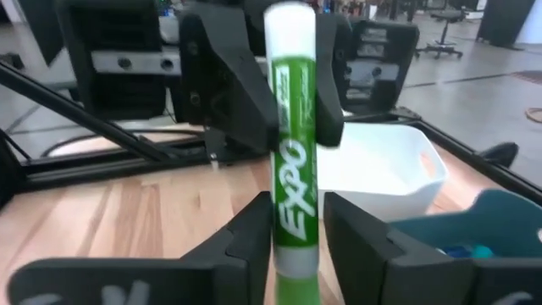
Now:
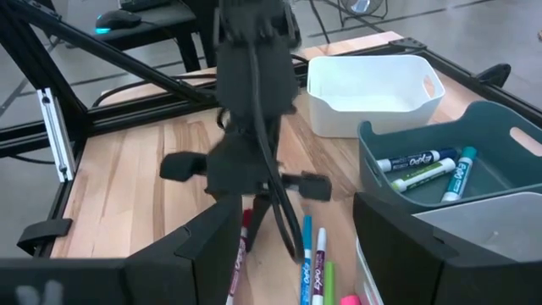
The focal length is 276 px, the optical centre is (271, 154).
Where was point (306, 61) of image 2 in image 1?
hidden
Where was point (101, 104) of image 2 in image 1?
[50, 154]
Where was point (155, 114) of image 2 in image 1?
[106, 172]
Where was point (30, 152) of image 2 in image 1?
out of view
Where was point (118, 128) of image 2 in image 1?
[59, 185]
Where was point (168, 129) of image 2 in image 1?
[116, 191]
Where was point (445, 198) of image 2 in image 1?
out of view
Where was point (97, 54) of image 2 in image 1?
[39, 99]
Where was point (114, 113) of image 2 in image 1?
[59, 167]
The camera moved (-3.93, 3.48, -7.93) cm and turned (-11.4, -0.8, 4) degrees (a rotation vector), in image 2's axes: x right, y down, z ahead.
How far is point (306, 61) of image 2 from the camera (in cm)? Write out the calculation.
In image 1: hidden, so can't triangulate
Estimated depth ~ 62.1 cm
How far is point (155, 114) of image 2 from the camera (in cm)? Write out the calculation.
In image 1: (106, 172)
Lens distortion: small
Without the rotation = (106, 172) rotated by (11.4, 0.8, -4) degrees = (110, 128)
Shift in x = 110 - 155 = -45 px
Pixels from centre = 110 - 271 = -161 px
Depth = (focal length * move right - pixels from centre * move ahead) / shift = (276 * (-3.93) - (-161) * (-7.93)) / (-45) = (-1084.68 - 1276.73) / (-45) = -2361.41 / (-45) = 52.5 cm
